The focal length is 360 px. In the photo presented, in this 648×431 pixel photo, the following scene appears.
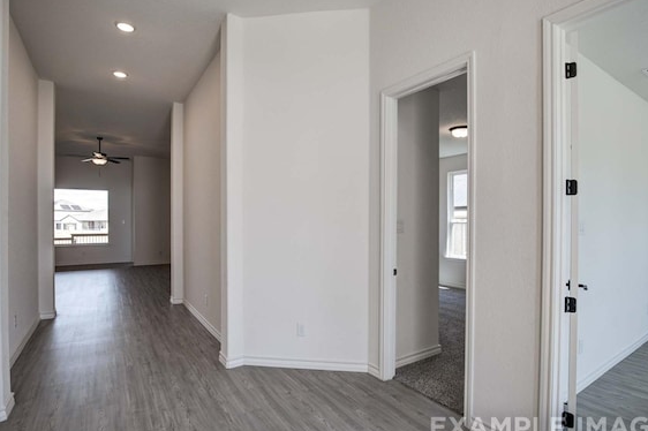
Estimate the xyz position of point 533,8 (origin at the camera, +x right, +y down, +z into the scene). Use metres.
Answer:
(1.12, -1.11, 1.95)

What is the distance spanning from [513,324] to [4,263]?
325 centimetres

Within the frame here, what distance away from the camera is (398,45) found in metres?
2.84

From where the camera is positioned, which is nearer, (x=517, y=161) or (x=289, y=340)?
(x=517, y=161)

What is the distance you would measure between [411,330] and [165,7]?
3610mm

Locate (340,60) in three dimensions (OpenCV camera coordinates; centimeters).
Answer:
(15, -136, 320)

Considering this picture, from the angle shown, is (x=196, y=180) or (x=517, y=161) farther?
(x=196, y=180)

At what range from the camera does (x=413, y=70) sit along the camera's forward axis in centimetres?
271

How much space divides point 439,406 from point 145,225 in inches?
391

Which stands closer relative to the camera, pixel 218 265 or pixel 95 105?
pixel 218 265

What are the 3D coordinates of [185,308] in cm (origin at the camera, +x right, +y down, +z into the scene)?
(-210, 141, 550)

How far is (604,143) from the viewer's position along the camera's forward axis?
3.29 metres

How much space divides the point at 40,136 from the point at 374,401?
17.3ft

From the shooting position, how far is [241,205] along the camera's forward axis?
3.30 metres

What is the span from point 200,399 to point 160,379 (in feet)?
1.79

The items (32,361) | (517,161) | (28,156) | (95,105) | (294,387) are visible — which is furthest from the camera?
(95,105)

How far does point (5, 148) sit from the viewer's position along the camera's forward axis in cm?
246

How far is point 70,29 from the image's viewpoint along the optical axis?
352 cm

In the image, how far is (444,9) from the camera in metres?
2.46

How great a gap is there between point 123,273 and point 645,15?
992cm

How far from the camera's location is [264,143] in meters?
3.31

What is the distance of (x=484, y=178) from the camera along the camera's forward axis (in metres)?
2.19

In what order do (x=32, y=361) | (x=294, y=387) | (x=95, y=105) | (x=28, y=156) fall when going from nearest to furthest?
(x=294, y=387) → (x=32, y=361) → (x=28, y=156) → (x=95, y=105)
